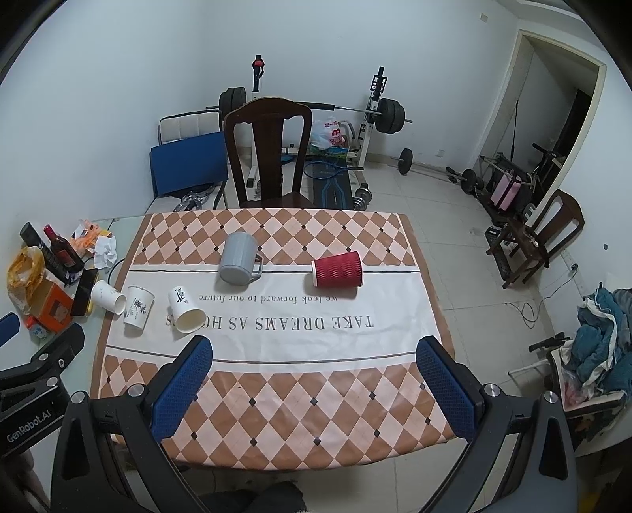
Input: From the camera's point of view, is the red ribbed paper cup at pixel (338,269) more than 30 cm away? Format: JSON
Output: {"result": true}
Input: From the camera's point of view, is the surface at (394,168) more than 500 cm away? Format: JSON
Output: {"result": false}
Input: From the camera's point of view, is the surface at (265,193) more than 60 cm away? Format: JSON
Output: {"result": true}
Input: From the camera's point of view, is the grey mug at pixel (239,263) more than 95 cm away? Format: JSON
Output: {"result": false}
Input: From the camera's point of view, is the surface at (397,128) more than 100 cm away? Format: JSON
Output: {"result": true}
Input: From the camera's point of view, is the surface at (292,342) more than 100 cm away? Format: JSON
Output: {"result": false}
